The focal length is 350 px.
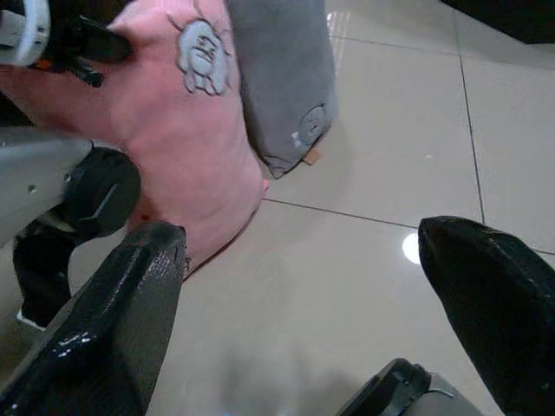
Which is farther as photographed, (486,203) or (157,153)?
(486,203)

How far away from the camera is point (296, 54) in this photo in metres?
0.514

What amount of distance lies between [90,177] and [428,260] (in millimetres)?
289

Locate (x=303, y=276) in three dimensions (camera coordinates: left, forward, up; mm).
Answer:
(-40, 545, -111)

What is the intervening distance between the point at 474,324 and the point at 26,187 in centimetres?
29.2

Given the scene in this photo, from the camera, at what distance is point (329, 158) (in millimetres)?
676

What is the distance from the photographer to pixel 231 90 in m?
0.435

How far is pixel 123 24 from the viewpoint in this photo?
307 mm

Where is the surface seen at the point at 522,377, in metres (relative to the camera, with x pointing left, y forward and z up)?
(-0.046, 0.066, -0.033)

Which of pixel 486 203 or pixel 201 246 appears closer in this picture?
pixel 201 246

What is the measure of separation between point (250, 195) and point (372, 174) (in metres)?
0.246

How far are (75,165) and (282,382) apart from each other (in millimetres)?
363

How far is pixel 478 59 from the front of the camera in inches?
32.85

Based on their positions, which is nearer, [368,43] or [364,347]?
[364,347]

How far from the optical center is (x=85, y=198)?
0.984 feet

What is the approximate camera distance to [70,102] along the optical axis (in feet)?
1.051

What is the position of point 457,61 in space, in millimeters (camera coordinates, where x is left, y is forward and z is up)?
(-427, 830, 340)

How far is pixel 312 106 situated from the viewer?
1.932 feet

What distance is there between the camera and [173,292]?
91 millimetres

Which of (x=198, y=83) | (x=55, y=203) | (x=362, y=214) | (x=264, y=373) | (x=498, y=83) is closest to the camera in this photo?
(x=55, y=203)

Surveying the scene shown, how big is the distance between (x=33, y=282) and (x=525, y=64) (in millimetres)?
1037

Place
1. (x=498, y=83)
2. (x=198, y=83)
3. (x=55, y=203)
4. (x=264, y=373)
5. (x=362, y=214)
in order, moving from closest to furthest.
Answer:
(x=55, y=203), (x=198, y=83), (x=264, y=373), (x=362, y=214), (x=498, y=83)

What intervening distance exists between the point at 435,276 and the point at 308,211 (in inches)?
20.38
